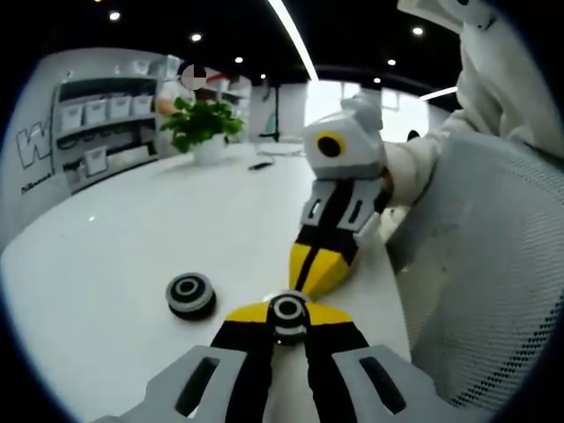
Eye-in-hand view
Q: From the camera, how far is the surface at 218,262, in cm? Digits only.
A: 19.2
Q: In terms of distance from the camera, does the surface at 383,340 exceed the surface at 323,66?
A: no
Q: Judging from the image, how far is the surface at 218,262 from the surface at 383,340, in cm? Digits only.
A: 17.9
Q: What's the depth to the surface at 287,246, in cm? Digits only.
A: 22.6
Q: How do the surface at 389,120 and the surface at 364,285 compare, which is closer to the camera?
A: surface at 364,285
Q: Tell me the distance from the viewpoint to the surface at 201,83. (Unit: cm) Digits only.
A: 230.1
